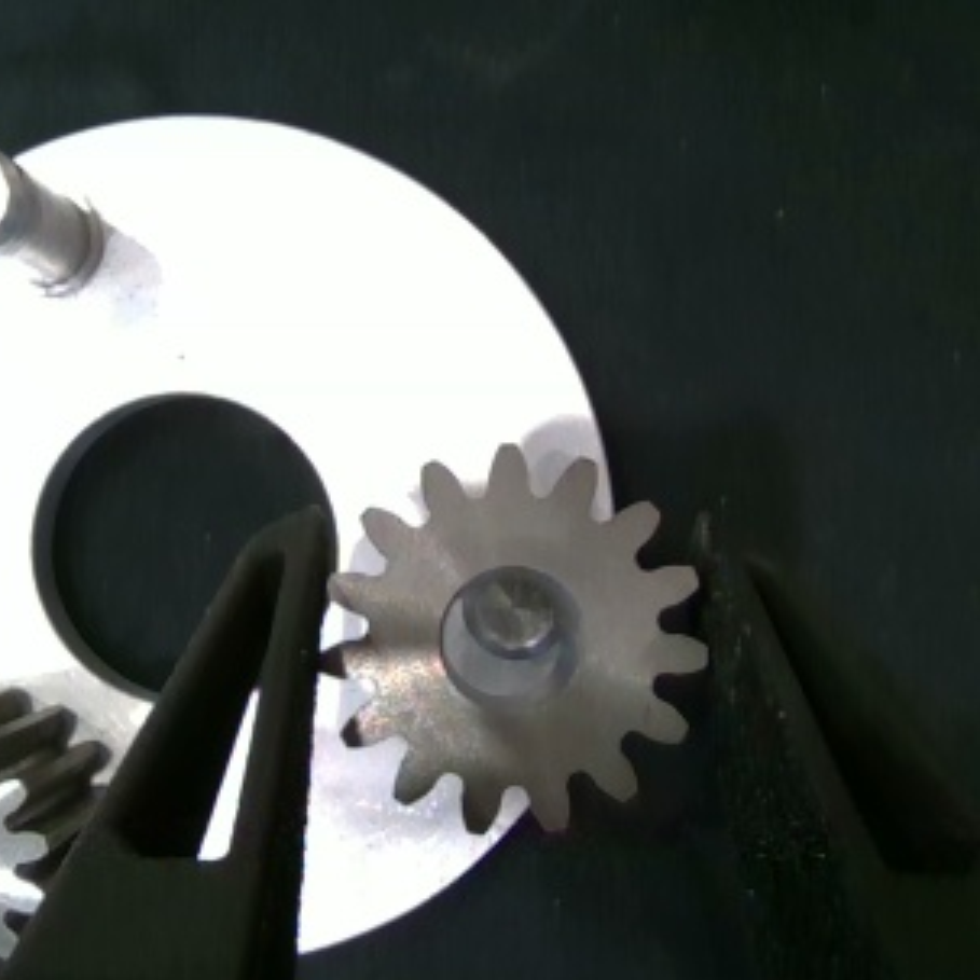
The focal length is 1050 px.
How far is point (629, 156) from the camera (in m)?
0.166
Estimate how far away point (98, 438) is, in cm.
17.4
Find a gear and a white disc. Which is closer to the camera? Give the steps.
Gear: pixel (515, 651), depth ≈ 12.0 cm
White disc: pixel (299, 292), depth ≈ 16.4 cm
Depths: 12.0 < 16.4
Closer to the camera: gear
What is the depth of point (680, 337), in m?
0.167
